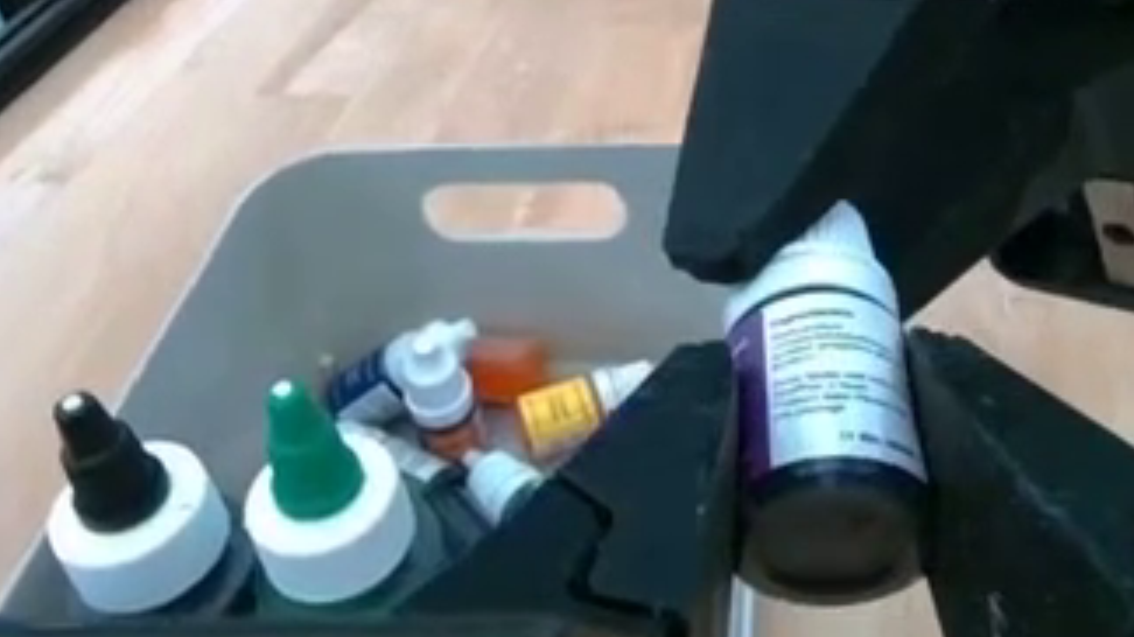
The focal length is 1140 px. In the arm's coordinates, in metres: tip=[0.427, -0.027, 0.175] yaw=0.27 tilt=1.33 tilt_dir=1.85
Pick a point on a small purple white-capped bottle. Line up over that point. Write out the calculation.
Small purple white-capped bottle: at (827, 407)
Going straight down, the gripper lands at: (810, 367)
Error right in the image ≈ 0.001 m
Error up in the image ≈ -0.011 m
Image right, in the arm's axes = (cos(yaw), sin(yaw)) = (cos(0.27), sin(0.27)) = (0.964, 0.267)
Image up, in the arm's axes = (-sin(yaw), cos(yaw)) = (-0.267, 0.964)
Move = error right × image right + error up × image up = 0.001 × (0.964, 0.267) + (-0.011) × (-0.267, 0.964) = (0.004, -0.010) m
Target = tip + move = (0.427, -0.027) + (0.004, -0.010) = (0.431, -0.037) m
Distance to move = √(0.004² + (-0.010)²) = 0.011 m
Lined up before moving (within 0.02 m)? 0.011 < 0.02, so yes
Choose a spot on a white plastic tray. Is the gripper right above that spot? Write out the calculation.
White plastic tray: at (330, 243)
Going straight down, the gripper lands at: (810, 367)
Error right in the image ≈ -0.122 m
Error up in the image ≈ 0.174 m
Image right, in the arm's axes = (cos(yaw), sin(yaw)) = (cos(0.27), sin(0.27)) = (0.964, 0.267)
Image up, in the arm's axes = (-sin(yaw), cos(yaw)) = (-0.267, 0.964)
Move = error right × image right + error up × image up = -0.122 × (0.964, 0.267) + 0.174 × (-0.267, 0.964) = (-0.164, 0.135) m
Target = tip + move = (0.427, -0.027) + (-0.164, 0.135) = (0.263, 0.108) m
Distance to move = √((-0.164)² + 0.135²) = 0.212 m
Lined up (within 0.02 m)? 0.212 ≥ 0.02, so no
